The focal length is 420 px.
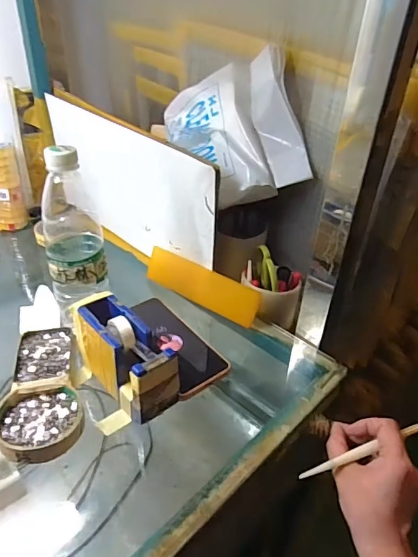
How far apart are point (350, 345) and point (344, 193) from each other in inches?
9.67

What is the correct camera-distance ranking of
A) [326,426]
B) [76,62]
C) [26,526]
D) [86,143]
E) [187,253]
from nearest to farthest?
1. [326,426]
2. [26,526]
3. [187,253]
4. [86,143]
5. [76,62]

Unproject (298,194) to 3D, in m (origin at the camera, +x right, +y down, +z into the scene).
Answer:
(0.129, -0.122, 0.610)

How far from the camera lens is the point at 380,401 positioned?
0.910 m

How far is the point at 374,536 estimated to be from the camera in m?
0.362

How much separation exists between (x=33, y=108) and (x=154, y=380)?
1.989 ft

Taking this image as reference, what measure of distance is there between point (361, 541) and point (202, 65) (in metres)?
0.648

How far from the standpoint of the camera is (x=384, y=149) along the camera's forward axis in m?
0.411

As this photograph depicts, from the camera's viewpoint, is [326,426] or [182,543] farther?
[326,426]

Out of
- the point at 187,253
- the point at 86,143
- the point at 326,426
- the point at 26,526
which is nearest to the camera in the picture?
the point at 326,426

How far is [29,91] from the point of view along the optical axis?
74.8 centimetres

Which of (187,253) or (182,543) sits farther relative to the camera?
(187,253)

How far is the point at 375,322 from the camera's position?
58.2cm

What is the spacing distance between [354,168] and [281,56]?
194 millimetres

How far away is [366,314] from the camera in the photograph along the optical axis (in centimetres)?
55.8

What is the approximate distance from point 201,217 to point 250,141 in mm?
117

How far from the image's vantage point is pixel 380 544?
35.7cm

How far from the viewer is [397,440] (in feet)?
1.282

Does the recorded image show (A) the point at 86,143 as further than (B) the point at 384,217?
Yes

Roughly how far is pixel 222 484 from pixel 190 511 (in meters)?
0.038

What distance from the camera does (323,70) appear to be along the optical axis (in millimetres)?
492

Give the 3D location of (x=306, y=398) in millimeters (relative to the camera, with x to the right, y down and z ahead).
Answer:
(108, 133, 470)

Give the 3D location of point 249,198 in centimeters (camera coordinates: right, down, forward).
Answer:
(5.2, -10.4, 54.7)
